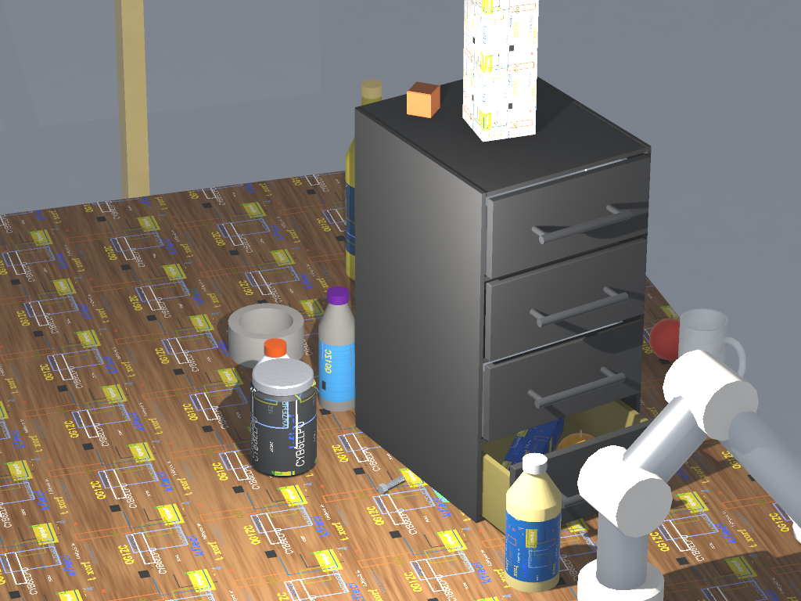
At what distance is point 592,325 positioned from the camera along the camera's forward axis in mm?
4303

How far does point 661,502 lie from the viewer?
409.2 cm

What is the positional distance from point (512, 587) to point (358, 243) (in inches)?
20.43

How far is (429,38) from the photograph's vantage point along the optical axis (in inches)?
311.90

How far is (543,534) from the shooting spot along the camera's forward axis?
4167mm

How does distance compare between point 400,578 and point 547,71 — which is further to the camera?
point 547,71

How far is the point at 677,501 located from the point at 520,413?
0.259 meters

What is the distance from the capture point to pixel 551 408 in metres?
4.323

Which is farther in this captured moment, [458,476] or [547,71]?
[547,71]

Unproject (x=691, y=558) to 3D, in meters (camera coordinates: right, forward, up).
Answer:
(0.368, 4.277, -0.326)

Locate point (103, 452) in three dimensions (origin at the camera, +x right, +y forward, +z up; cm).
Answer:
(-39.5, 450.2, -20.2)

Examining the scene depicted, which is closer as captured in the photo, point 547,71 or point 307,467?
point 307,467

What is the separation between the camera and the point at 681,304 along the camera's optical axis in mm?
6761

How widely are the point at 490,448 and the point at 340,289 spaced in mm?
296

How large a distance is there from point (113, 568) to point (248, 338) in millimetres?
542

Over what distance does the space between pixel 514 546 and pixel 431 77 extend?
3637 mm

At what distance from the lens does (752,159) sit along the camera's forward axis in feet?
24.124

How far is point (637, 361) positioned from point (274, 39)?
12.001 ft

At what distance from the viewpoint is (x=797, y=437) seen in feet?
20.661

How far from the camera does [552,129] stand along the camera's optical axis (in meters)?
4.293

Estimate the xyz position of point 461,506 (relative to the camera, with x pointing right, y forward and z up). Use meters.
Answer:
(0.078, 4.371, -0.266)
